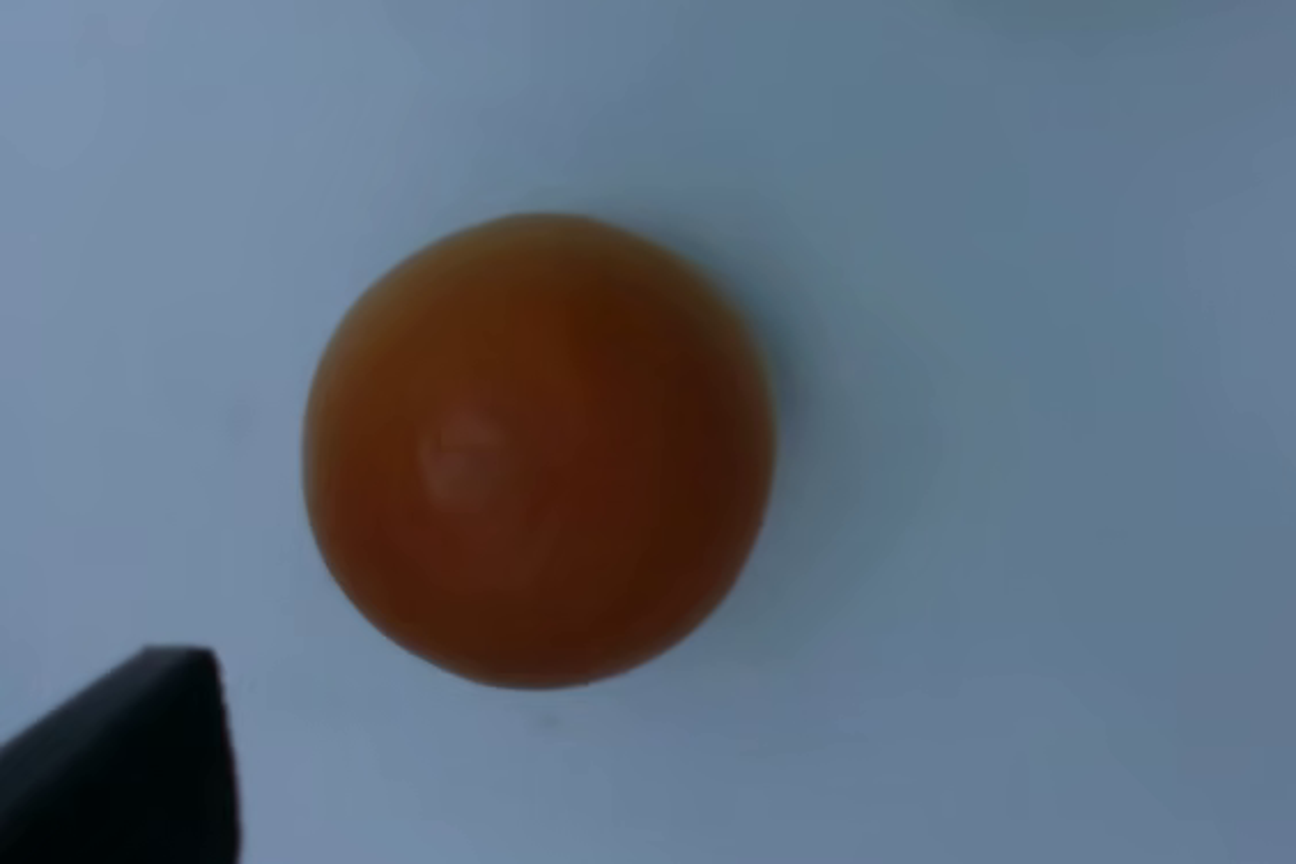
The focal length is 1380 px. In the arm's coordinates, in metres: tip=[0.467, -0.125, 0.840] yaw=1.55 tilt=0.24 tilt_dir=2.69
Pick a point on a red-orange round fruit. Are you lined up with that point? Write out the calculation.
Red-orange round fruit: at (543, 433)
Spot straight below the gripper: (715, 498)
Error right in the picture ≈ -0.022 m
Error up in the picture ≈ 0.012 m
Picture right, in the arm's axes = (cos(yaw), sin(yaw)) = (cos(1.55), sin(1.55)) = (0.021, 1.000)
Picture up, in the arm's axes = (-sin(yaw), cos(yaw)) = (-1.000, 0.021)
Move = error right × picture right + error up × picture up = -0.022 × (0.021, 1.000) + 0.012 × (-1.000, 0.021) = (-0.012, -0.022) m
Target = tip + move = (0.467, -0.125) + (-0.012, -0.022) = (0.455, -0.147) m
Distance to move = √((-0.012)² + (-0.022)²) = 0.025 m
Lined up (within 0.02 m)? 0.025 ≥ 0.02, so no
